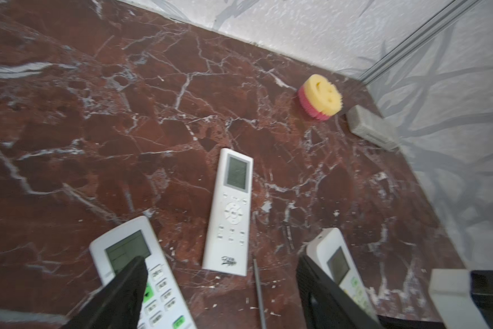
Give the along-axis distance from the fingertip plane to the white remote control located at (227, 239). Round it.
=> 11 cm
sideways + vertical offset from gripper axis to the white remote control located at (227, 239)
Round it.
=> 1 cm to the right and 10 cm down
